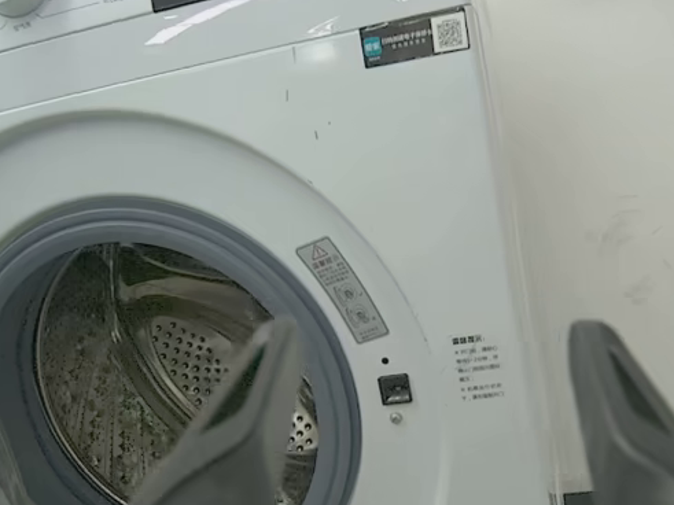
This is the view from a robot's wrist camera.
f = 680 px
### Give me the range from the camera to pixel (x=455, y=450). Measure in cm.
46.7 cm.

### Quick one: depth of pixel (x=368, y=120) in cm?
44.1 cm.

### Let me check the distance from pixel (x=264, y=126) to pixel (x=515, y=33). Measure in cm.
62.8 cm.

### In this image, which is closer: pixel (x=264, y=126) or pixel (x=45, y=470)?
Pixel (x=264, y=126).

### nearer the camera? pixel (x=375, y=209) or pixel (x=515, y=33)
Pixel (x=375, y=209).

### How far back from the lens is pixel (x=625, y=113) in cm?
94.2 cm.

